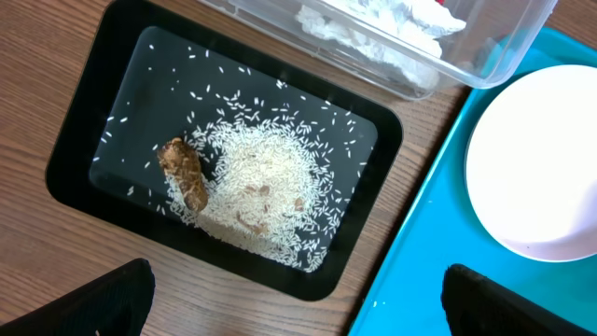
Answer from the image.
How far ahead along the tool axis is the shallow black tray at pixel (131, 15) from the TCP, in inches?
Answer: 8.7 in
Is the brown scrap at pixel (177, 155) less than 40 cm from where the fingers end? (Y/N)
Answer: Y
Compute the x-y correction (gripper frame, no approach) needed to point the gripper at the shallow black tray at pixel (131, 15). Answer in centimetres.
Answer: left 14.5 cm, up 7.7 cm
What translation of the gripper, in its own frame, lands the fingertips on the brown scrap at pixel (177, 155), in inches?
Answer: left 4.2 in, down 1.4 in, forward 6.9 in
